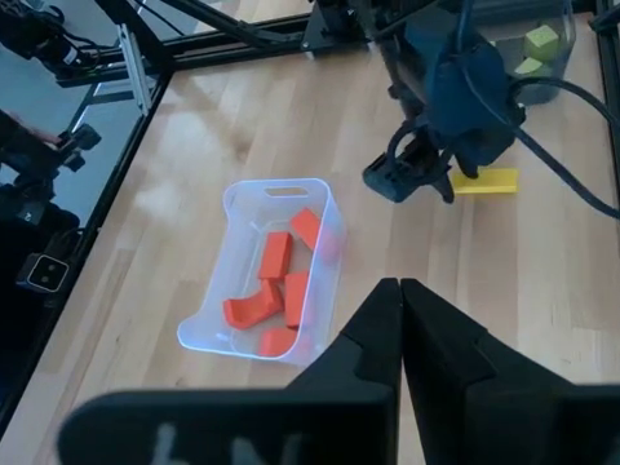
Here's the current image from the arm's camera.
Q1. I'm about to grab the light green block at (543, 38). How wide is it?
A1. 42mm

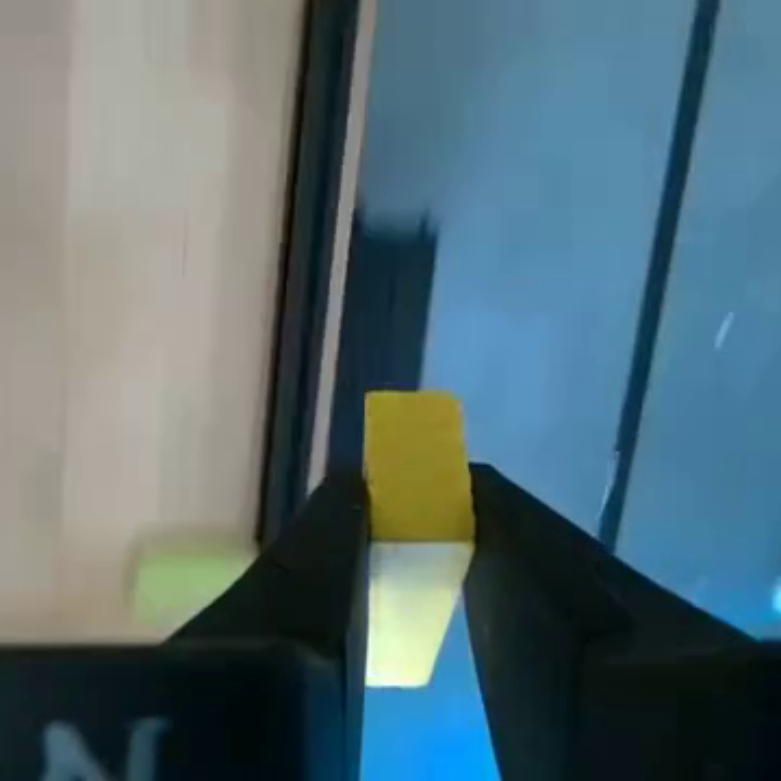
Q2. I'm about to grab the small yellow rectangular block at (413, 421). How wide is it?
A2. 14mm

